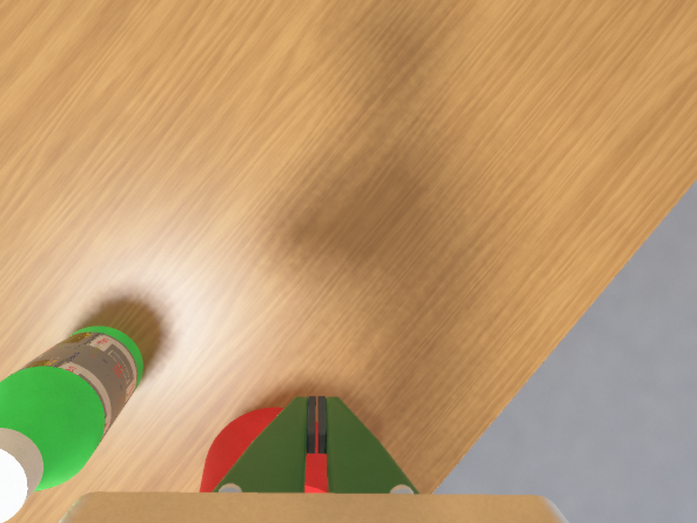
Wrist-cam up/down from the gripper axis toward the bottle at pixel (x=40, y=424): down
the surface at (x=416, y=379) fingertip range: 17 cm
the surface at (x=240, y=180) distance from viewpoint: 29 cm
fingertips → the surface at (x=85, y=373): 12 cm
